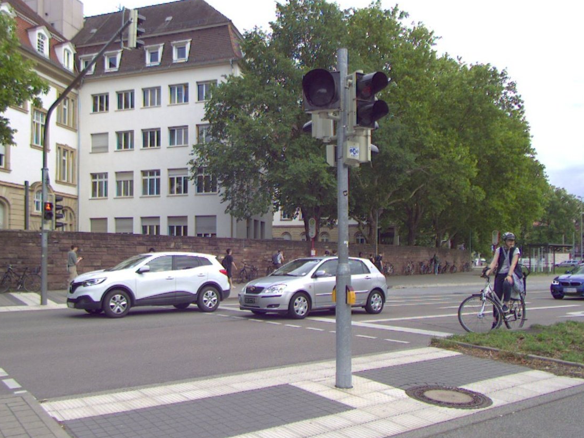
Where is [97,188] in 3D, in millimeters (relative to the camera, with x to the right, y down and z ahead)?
(-17031, -2642, 44072)

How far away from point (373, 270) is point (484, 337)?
229 inches

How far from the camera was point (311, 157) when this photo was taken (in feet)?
86.5

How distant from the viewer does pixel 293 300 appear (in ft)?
40.2

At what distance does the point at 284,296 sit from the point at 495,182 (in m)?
29.3

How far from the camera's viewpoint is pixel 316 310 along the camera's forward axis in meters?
12.5

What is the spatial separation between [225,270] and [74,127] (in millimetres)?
31971

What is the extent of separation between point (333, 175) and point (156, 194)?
35.1 metres

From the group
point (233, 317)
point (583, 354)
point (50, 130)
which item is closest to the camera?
point (583, 354)

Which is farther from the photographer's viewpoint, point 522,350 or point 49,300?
point 49,300

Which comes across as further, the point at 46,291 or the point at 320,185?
the point at 320,185

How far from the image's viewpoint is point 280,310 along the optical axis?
42.6 feet

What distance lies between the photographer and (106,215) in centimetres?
3980

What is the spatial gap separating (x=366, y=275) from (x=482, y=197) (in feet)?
89.5

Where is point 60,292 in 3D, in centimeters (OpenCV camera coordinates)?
(-816, 245, 1742)

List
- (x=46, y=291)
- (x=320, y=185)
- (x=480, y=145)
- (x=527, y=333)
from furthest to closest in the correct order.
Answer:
(x=480, y=145), (x=320, y=185), (x=46, y=291), (x=527, y=333)

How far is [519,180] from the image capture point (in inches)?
1826

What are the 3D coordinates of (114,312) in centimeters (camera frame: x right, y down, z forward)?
(-438, 220, 1234)

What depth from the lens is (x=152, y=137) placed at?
130 ft

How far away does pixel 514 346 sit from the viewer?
7.57m

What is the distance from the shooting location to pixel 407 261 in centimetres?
4199

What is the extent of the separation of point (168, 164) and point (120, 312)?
27865 mm

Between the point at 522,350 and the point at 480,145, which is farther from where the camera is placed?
the point at 480,145
